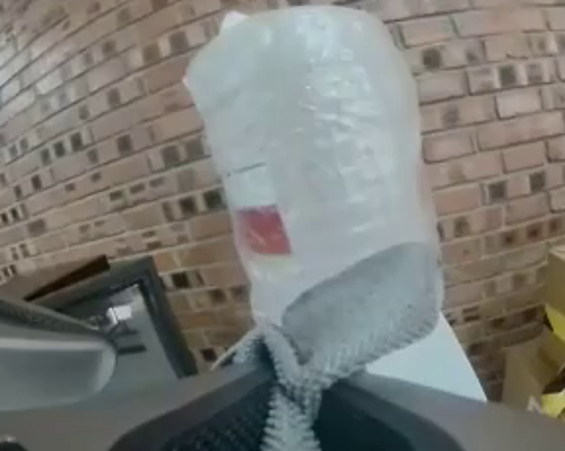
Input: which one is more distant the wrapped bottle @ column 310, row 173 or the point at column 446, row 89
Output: point at column 446, row 89
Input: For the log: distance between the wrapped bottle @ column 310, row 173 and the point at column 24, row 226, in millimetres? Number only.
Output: 976
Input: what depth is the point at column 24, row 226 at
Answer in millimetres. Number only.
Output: 769
